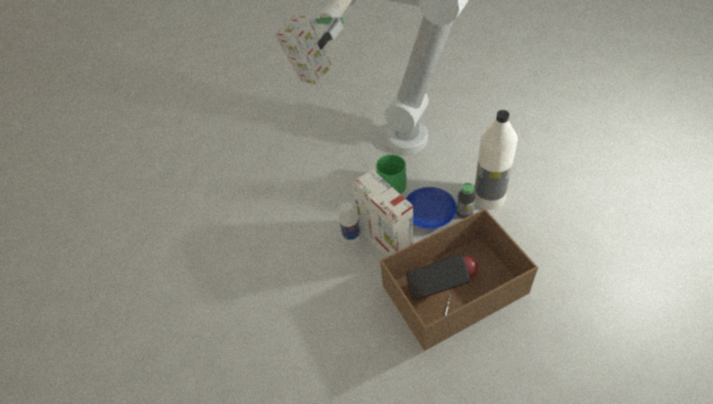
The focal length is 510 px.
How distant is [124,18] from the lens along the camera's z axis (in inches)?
89.19

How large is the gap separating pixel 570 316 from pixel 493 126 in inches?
19.04

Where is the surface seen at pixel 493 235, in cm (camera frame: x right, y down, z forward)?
(34.5, 8.4, 128.3)

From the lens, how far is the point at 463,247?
1.343 m

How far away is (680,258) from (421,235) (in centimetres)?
64.2

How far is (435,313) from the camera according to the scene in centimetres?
123.1

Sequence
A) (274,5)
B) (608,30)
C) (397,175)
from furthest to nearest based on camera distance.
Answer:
1. (274,5)
2. (608,30)
3. (397,175)

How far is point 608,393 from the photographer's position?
3.549 ft

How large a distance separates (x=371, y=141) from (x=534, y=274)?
0.686m

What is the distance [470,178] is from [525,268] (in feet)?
1.231

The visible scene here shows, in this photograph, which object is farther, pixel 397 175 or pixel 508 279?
pixel 397 175

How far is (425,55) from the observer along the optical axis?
4.242 feet

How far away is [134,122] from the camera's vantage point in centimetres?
180.1

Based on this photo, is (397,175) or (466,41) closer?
(397,175)

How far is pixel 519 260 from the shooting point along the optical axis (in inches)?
47.74

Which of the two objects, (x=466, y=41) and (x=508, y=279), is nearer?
(x=508, y=279)

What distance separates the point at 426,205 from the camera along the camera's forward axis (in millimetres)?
1439

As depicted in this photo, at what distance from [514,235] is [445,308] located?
0.292 m

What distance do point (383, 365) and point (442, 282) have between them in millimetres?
234

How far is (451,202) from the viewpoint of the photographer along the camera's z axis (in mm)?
1419

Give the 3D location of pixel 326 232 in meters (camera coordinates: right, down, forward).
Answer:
(-0.083, 0.086, 1.418)

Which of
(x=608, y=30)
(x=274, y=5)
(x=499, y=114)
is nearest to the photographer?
(x=499, y=114)

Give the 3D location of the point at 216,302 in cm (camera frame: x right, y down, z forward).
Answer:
(-36.1, 25.9, 131.0)
